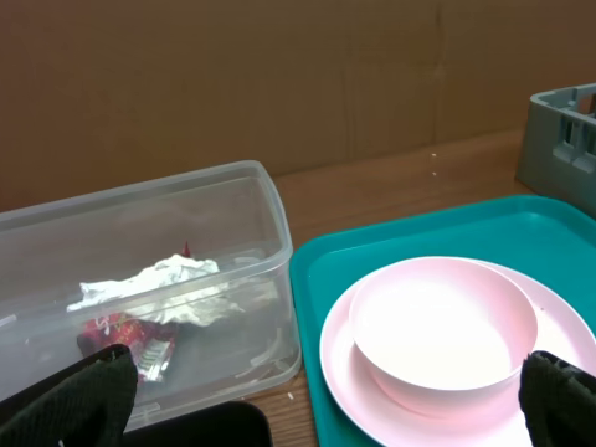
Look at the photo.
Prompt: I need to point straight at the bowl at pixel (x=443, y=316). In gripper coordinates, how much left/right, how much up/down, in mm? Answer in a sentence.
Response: It's 89 mm right and 130 mm down in the gripper's frame.

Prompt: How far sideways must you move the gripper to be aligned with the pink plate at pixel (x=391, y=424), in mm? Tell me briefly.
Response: 38 mm right or so.

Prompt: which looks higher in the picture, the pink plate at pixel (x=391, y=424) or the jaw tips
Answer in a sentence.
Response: In the picture, the jaw tips appear higher than the pink plate at pixel (x=391, y=424).

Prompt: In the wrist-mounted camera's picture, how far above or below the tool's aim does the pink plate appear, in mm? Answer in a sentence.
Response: That's 146 mm down, gripper frame.

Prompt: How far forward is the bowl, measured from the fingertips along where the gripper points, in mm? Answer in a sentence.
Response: That'd be 180 mm.

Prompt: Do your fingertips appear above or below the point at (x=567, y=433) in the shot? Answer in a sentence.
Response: In the shot, the fingertips are above the point at (x=567, y=433).

